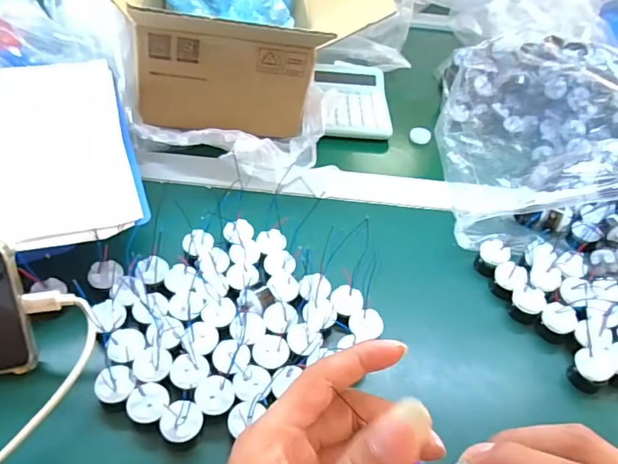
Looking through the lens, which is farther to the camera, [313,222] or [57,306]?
[313,222]

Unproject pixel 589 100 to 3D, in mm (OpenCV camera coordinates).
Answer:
(287, -134, 494)

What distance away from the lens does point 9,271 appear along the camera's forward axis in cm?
26.7

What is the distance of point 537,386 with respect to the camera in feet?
1.016

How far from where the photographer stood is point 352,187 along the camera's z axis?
426 millimetres

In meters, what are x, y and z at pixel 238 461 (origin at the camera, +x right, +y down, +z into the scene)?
(-0.027, 0.089, 0.188)

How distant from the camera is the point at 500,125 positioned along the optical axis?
1.721 ft

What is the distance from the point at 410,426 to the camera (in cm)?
15.9

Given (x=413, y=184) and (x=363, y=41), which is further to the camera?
(x=363, y=41)

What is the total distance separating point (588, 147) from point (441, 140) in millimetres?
132

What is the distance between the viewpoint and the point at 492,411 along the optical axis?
11.79 inches

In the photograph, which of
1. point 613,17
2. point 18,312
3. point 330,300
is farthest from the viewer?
point 613,17

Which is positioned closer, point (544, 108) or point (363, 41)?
point (544, 108)

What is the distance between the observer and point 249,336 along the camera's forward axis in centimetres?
30.0

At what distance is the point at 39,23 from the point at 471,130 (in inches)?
16.99

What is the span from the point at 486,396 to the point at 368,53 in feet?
1.457

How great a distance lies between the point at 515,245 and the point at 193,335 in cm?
25.0

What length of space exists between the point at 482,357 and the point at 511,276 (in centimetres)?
6.4

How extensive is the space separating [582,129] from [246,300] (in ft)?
1.234

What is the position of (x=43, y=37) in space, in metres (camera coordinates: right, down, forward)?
(-0.234, -0.172, 0.426)

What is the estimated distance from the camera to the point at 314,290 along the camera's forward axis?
1.080 feet

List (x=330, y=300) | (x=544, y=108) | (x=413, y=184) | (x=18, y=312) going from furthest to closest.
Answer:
(x=544, y=108)
(x=413, y=184)
(x=330, y=300)
(x=18, y=312)

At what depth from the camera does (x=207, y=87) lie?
431 millimetres
